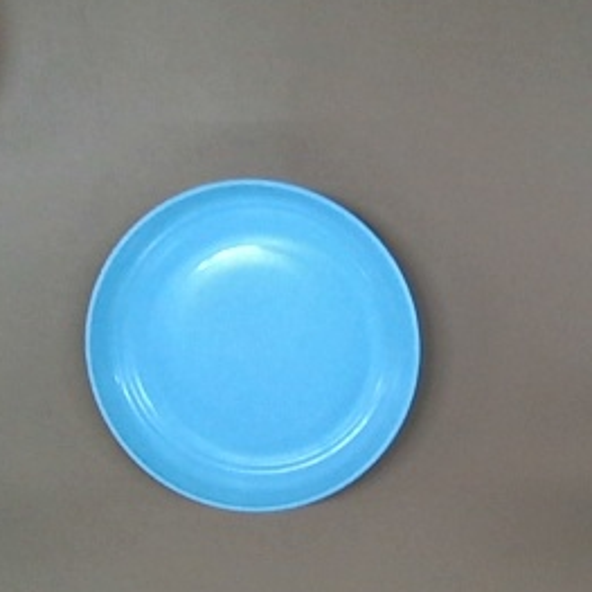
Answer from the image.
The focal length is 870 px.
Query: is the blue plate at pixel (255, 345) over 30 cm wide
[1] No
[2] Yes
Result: 1
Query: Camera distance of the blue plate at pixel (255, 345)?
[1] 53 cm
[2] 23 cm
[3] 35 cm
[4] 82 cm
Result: 1
